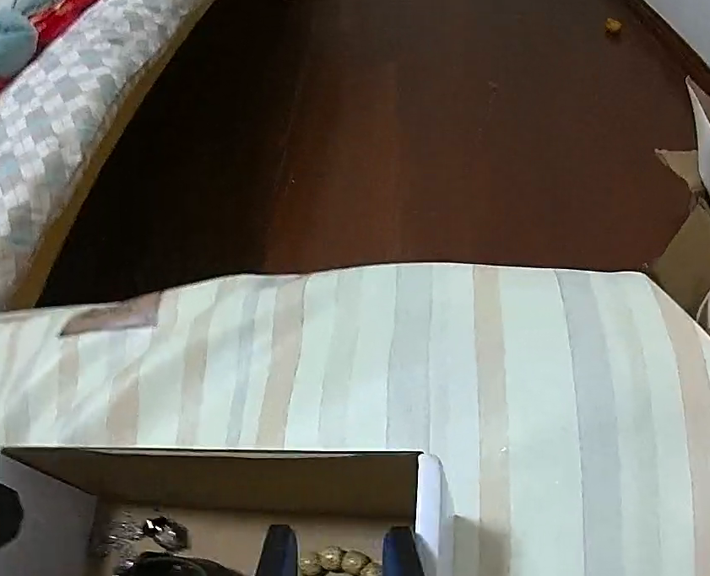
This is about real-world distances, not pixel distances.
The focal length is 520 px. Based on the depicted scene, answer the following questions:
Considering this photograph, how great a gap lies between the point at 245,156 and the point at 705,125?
0.928m

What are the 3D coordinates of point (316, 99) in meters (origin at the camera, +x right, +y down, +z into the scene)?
(-0.091, -0.474, 1.239)

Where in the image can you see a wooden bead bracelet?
[343,562]

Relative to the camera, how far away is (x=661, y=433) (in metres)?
0.168

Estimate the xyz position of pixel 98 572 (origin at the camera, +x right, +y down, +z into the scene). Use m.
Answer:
(-0.122, 0.127, 0.195)

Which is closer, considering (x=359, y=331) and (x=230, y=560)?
(x=230, y=560)

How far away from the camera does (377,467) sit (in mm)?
139

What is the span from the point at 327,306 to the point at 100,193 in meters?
1.228

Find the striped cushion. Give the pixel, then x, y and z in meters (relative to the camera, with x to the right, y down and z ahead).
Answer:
(512, 377), at (0.064, 0.034, 0.202)

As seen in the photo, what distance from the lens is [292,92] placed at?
1.296 metres

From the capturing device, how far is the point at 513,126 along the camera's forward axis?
3.316 feet

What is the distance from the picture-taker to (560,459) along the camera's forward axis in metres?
0.178

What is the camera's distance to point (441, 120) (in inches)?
42.07

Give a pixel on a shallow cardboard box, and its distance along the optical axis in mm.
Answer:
(208,470), 157 mm

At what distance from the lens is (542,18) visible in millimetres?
1299

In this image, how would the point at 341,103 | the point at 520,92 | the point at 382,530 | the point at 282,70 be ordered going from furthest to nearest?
1. the point at 282,70
2. the point at 341,103
3. the point at 520,92
4. the point at 382,530

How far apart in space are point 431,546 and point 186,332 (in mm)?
188

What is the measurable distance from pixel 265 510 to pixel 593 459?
131 millimetres

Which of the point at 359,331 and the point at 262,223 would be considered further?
the point at 262,223

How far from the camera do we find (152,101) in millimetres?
1520
